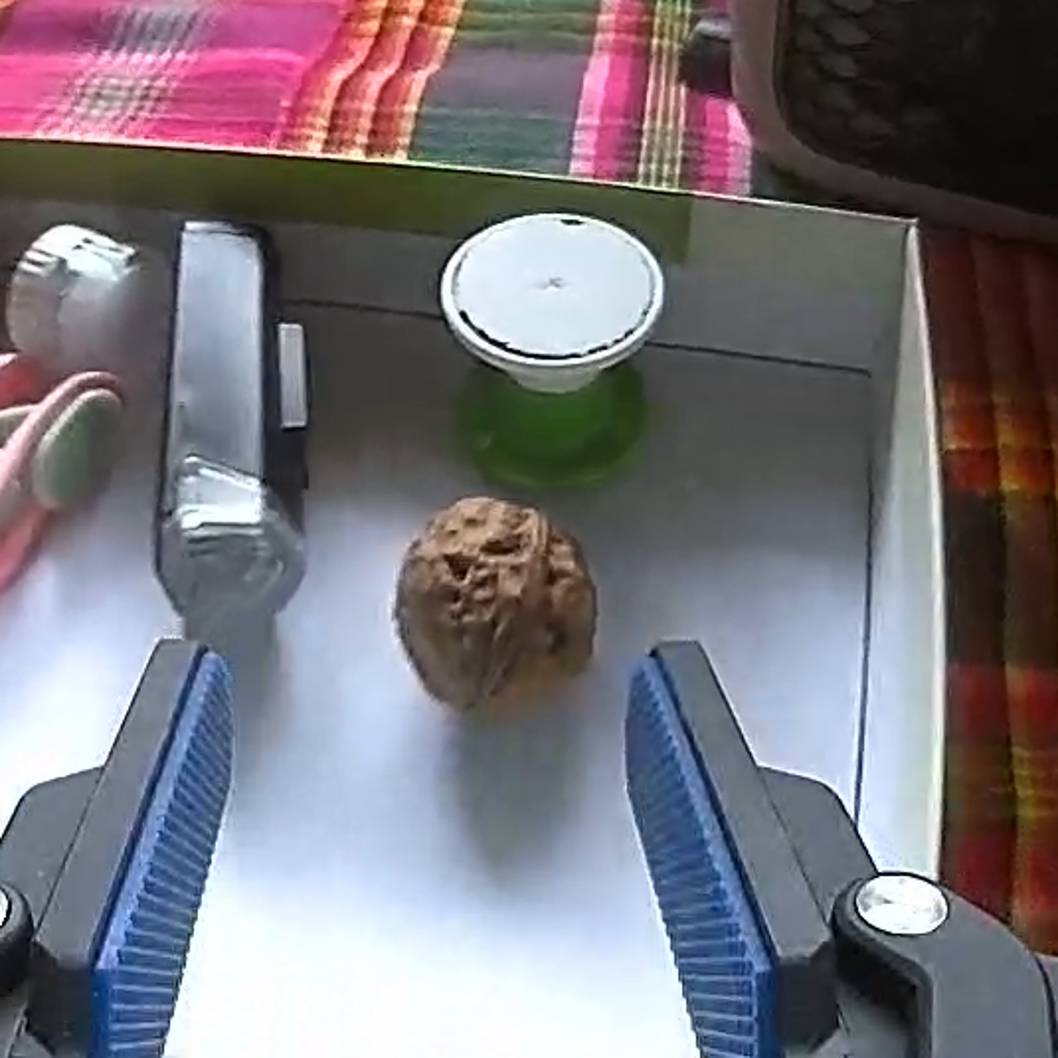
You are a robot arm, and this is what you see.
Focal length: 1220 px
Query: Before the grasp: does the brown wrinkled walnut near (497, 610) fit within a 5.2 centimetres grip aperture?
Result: yes
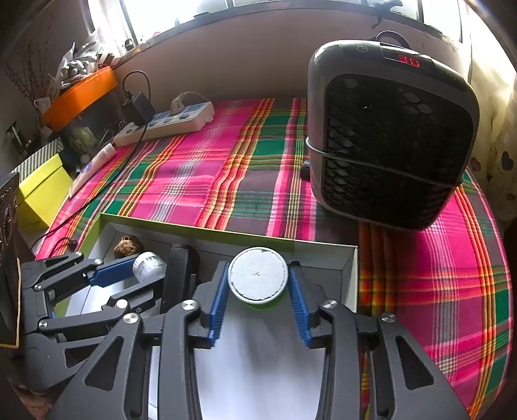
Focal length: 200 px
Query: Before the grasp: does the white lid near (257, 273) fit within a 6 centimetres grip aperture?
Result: yes
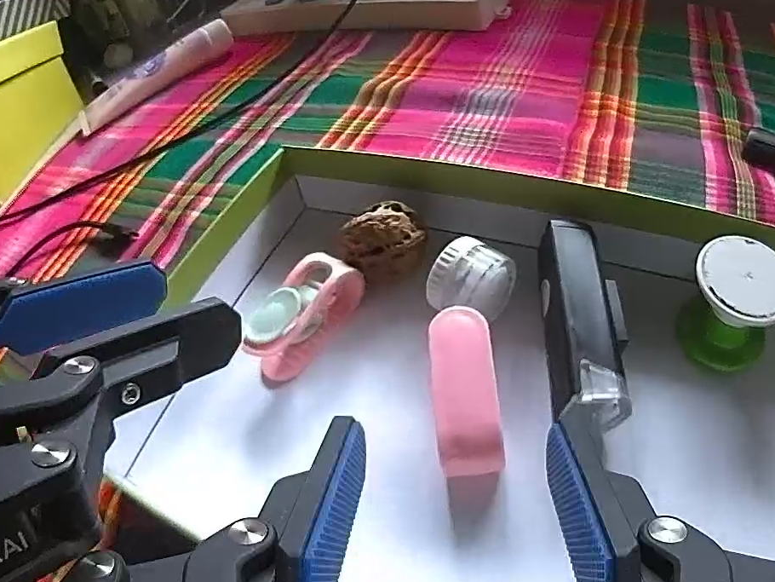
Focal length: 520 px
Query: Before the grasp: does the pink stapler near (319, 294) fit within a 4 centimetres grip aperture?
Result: yes
